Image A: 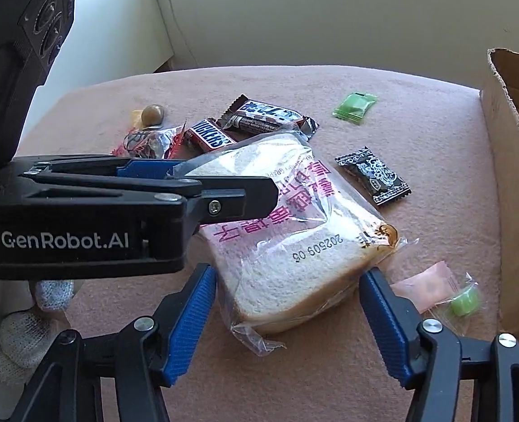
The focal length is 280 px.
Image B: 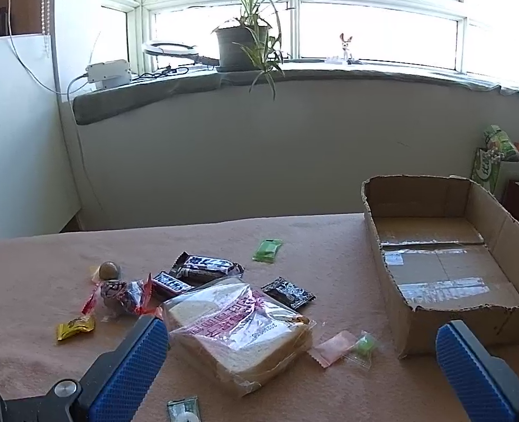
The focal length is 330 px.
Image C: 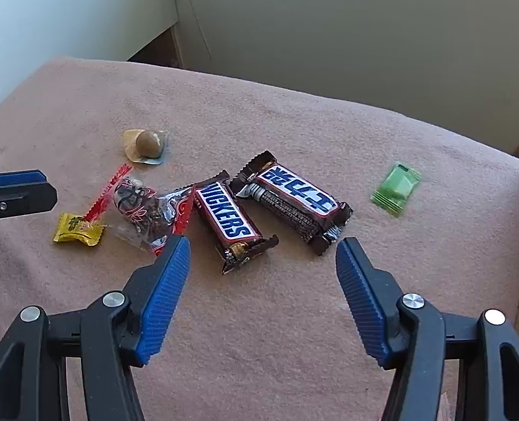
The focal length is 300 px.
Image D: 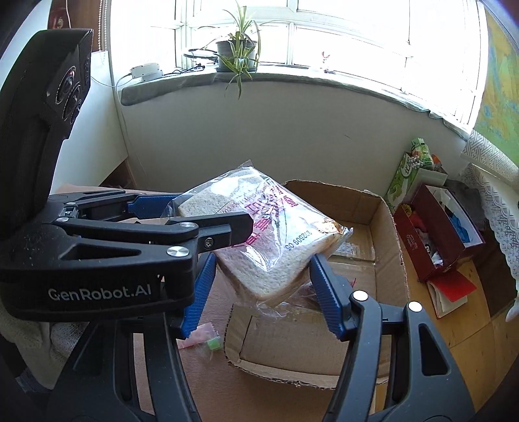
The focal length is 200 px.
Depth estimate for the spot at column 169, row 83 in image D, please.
around 22 in

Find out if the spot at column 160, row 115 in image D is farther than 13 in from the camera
yes

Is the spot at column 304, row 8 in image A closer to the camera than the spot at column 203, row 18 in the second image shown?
yes

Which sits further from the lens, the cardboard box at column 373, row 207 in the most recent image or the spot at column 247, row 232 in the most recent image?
the cardboard box at column 373, row 207 in the most recent image

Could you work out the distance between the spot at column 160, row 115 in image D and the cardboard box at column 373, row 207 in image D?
around 29 in

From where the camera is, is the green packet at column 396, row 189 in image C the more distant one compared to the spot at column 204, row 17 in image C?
no

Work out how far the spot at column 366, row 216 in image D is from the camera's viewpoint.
around 12 in

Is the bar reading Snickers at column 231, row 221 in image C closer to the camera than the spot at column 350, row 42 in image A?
yes

